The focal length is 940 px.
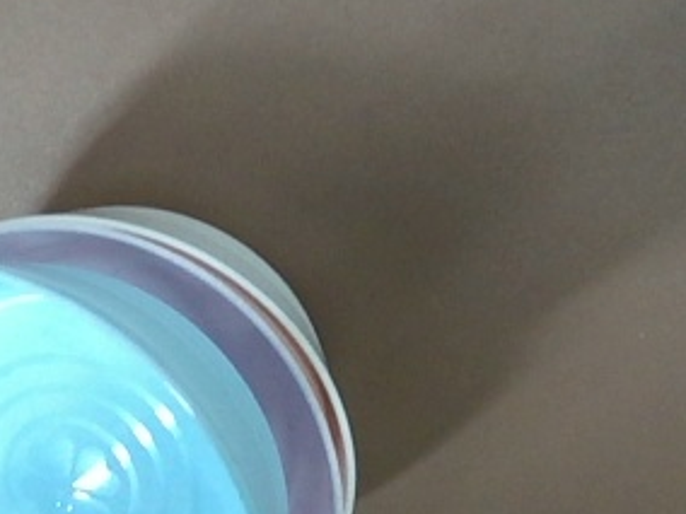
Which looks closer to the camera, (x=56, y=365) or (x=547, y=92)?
(x=56, y=365)

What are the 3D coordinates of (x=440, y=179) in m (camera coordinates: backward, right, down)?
(-0.231, 0.024, -0.019)

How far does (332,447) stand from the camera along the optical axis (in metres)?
0.22

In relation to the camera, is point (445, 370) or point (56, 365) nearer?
point (56, 365)

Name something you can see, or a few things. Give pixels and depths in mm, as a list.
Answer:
- white plastic bowl (211, 247): 224 mm
- pale pink plastic bowl (293, 370): 208 mm

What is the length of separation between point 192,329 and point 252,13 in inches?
3.30

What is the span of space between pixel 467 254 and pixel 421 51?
5.2 cm

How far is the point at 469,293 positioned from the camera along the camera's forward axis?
9.41 inches

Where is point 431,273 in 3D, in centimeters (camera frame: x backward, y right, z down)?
(-23.8, 2.2, 0.4)

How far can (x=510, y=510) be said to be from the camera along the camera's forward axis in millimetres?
256

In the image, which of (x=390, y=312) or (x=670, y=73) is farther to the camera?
(x=390, y=312)

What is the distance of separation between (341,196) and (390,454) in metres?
0.07

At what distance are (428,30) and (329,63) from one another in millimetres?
25

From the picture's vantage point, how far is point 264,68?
22.6 cm

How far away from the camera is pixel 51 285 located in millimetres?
151

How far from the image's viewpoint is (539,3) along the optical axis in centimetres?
21.6

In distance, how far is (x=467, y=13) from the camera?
0.22 meters

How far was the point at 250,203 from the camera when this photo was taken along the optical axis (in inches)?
9.27
